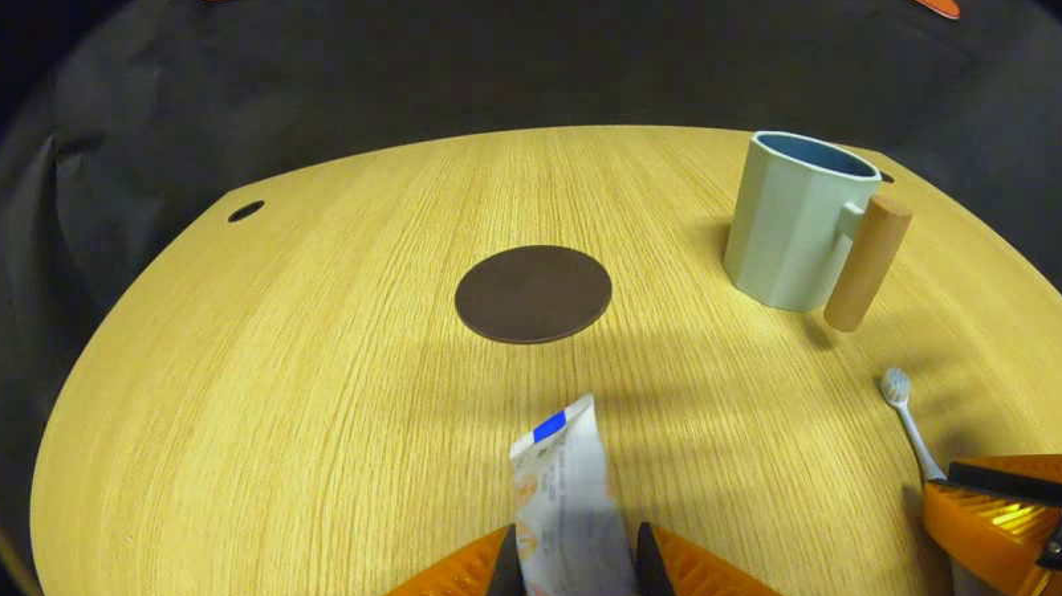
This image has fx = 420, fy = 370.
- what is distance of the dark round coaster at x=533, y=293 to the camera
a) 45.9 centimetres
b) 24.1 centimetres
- b)
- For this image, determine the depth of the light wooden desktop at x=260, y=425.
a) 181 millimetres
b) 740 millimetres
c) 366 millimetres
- a)
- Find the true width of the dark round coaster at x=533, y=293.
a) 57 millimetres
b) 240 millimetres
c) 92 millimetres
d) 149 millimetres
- c)
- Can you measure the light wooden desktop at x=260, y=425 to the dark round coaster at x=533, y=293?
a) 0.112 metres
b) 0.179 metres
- b)
